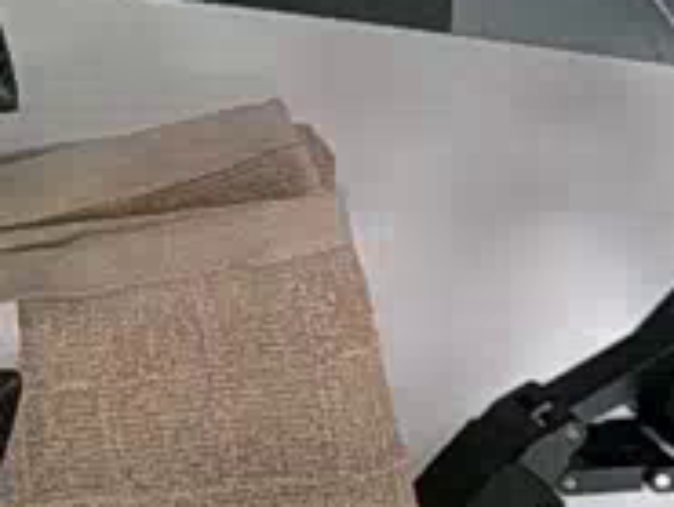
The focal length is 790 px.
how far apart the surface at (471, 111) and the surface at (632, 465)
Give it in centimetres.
14.8 centimetres
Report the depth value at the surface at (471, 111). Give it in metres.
0.315 metres
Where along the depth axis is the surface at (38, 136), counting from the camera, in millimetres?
247 millimetres
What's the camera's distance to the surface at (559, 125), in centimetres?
33.4 centimetres
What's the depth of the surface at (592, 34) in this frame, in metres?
1.349 metres
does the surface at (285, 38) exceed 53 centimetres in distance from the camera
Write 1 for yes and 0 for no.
0
